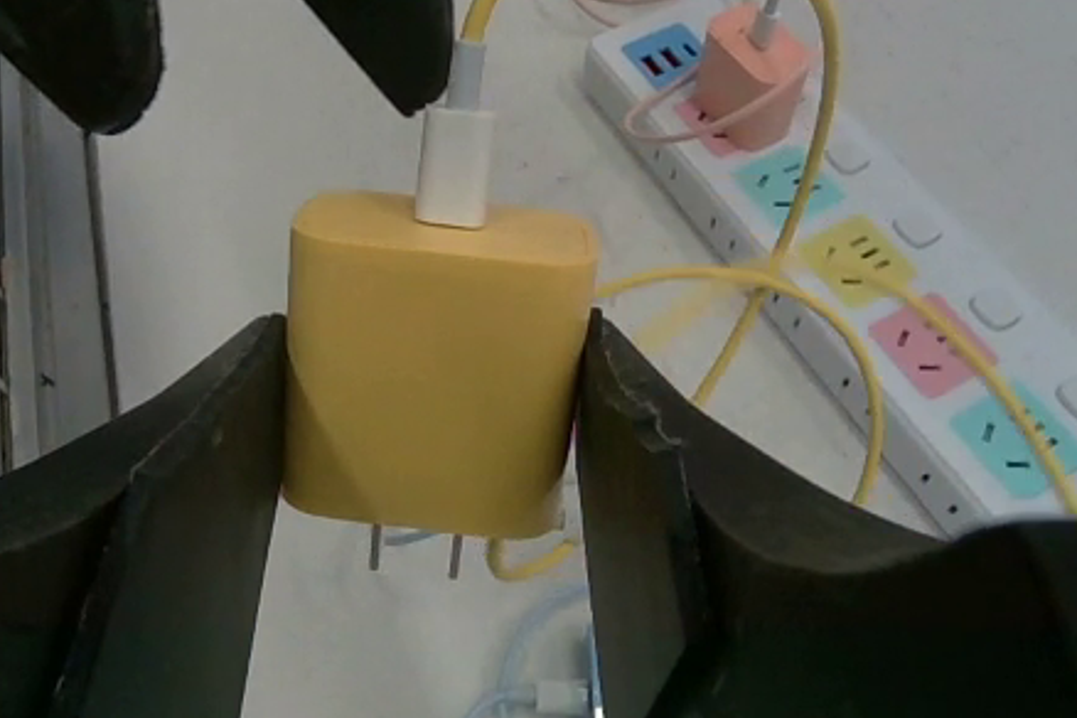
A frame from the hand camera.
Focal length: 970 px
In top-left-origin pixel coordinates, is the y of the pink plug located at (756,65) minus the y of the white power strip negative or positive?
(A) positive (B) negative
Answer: (B)
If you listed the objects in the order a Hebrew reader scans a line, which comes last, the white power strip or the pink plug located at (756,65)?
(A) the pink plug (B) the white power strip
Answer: (A)
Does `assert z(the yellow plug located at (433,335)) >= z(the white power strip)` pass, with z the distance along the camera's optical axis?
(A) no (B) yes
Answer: (A)
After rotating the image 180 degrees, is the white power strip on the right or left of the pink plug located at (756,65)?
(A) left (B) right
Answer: (A)
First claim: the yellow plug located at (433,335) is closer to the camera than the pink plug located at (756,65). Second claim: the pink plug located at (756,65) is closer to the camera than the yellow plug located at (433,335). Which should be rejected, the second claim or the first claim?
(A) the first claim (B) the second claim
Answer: (B)
